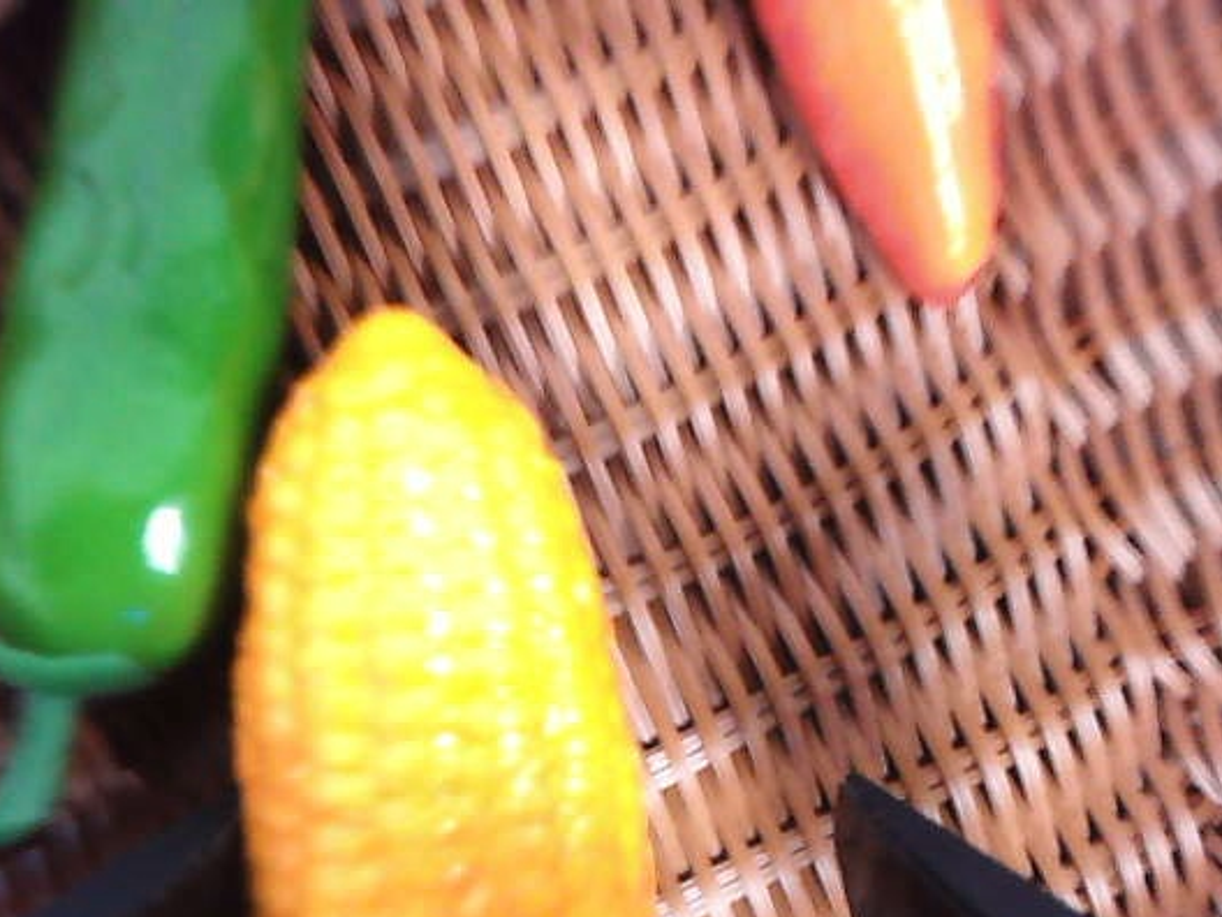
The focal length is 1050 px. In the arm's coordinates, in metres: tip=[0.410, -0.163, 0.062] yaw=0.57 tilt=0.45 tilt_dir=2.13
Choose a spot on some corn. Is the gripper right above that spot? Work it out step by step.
Corn: pixel (443, 744)
Going straight down, the gripper lands at: (560, 809)
Error right in the picture ≈ -0.012 m
Error up in the picture ≈ 0.009 m
Picture right, in the arm's axes = (cos(yaw), sin(yaw)) = (cos(0.57), sin(0.57)) = (0.842, 0.540)
Picture up, in the arm's axes = (-sin(yaw), cos(yaw)) = (-0.540, 0.842)
Move = error right × picture right + error up × picture up = -0.012 × (0.842, 0.540) + 0.009 × (-0.540, 0.842) = (-0.015, 0.001) m
Target = tip + move = (0.410, -0.163) + (-0.015, 0.001) = (0.395, -0.162) m
Distance to move = √((-0.015)² + 0.001²) = 0.015 m
Lined up (within 0.02 m)? 0.015 < 0.02, so yes
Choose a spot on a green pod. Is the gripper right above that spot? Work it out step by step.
Green pod: pixel (144, 394)
Going straight down, the gripper lands at: (560, 809)
Error right in the picture ≈ -0.046 m
Error up in the picture ≈ 0.047 m
Picture right, in the arm's axes = (cos(yaw), sin(yaw)) = (cos(0.57), sin(0.57)) = (0.842, 0.540)
Picture up, in the arm's axes = (-sin(yaw), cos(yaw)) = (-0.540, 0.842)
Move = error right × picture right + error up × picture up = -0.046 × (0.842, 0.540) + 0.047 × (-0.540, 0.842) = (-0.064, 0.015) m
Target = tip + move = (0.410, -0.163) + (-0.064, 0.015) = (0.346, -0.148) m
Distance to move = √((-0.064)² + 0.015²) = 0.066 m
Lined up (within 0.02 m)? 0.066 ≥ 0.02, so no
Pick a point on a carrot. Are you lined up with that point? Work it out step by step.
Carrot: pixel (901, 128)
Going straight down, the gripper lands at: (560, 809)
Error right in the picture ≈ 0.046 m
Error up in the picture ≈ 0.086 m
Picture right, in the arm's axes = (cos(yaw), sin(yaw)) = (cos(0.57), sin(0.57)) = (0.842, 0.540)
Picture up, in the arm's axes = (-sin(yaw), cos(yaw)) = (-0.540, 0.842)
Move = error right × picture right + error up × picture up = 0.046 × (0.842, 0.540) + 0.086 × (-0.540, 0.842) = (-0.008, 0.097) m
Target = tip + move = (0.410, -0.163) + (-0.008, 0.097) = (0.402, -0.066) m
Distance to move = √((-0.008)² + 0.097²) = 0.097 m
Lined up (within 0.02 m)? 0.097 ≥ 0.02, so no
